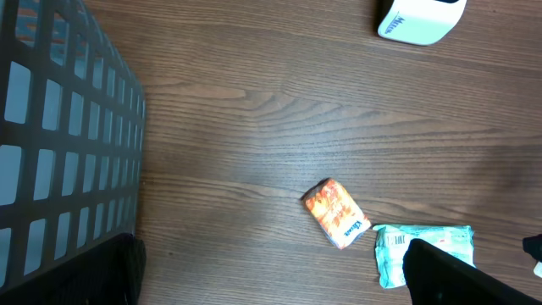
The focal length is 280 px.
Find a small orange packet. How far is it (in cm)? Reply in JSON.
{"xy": [335, 211], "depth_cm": 33.8}
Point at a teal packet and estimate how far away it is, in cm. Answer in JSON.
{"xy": [450, 238], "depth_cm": 34.2}
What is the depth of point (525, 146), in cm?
39.9
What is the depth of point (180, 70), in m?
0.36
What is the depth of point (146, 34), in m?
0.36
